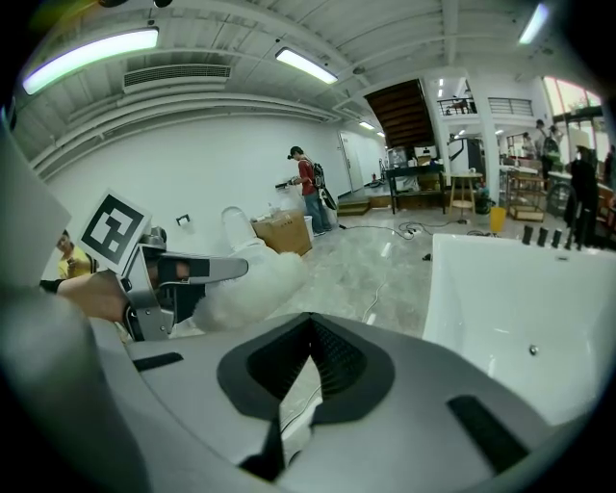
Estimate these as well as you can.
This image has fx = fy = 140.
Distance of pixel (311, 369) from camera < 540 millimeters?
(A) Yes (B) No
B
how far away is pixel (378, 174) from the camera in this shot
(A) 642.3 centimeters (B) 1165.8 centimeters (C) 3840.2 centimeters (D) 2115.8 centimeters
A
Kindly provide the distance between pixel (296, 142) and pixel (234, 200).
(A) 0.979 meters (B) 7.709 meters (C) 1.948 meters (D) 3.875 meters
C
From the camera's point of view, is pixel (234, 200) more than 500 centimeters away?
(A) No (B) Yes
A
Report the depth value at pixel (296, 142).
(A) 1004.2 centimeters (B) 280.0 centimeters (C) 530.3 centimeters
B
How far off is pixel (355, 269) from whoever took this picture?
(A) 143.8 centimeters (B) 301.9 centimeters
A
